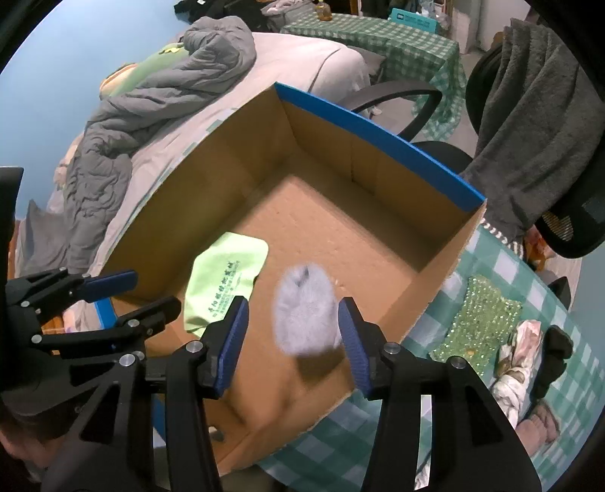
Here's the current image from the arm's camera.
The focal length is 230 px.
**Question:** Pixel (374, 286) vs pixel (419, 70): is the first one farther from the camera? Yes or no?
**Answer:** no

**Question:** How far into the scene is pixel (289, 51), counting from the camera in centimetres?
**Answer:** 81.0

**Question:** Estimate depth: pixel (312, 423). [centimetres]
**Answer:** 10.5

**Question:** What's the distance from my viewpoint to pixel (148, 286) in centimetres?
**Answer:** 25.7

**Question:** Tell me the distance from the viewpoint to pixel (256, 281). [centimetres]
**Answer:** 25.9

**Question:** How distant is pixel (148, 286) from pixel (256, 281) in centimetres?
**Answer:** 14.6

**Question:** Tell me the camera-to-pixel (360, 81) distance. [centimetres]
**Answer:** 84.9

